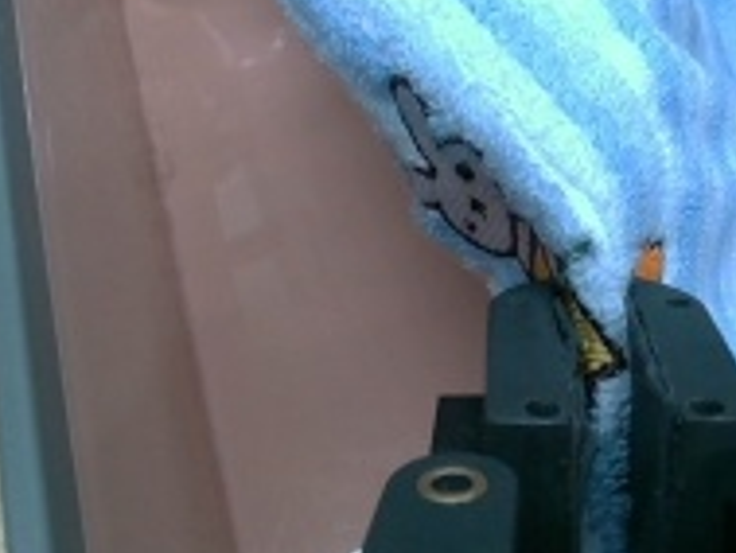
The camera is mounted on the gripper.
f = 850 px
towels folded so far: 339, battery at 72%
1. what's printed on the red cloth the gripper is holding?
cloth is blue, not red
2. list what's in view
fuzzy blue cloth, cartoon animal design, dark gripper jaws, pinkish surface
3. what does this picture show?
A dark gripper is pinching a fluffy blue cloth with a cartoon animal on it, above a smooth pinkish surface.
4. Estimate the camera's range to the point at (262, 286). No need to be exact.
I'd estimate 214 mm.
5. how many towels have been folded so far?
339 towels have been folded so far.
